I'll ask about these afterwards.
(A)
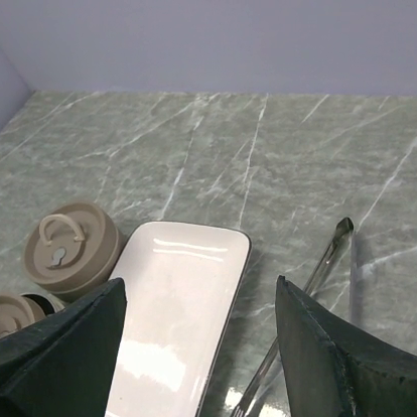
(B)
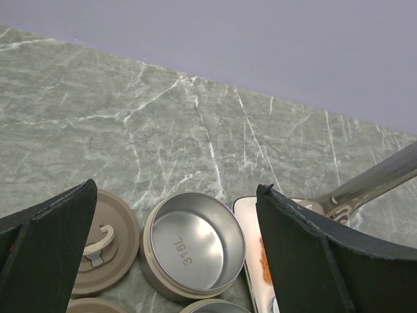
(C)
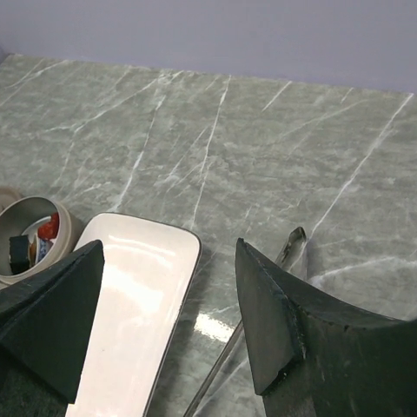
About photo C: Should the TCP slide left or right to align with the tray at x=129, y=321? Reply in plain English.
That's left.
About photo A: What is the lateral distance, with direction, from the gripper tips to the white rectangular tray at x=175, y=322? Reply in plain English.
Looks like 3.4 centimeters left.
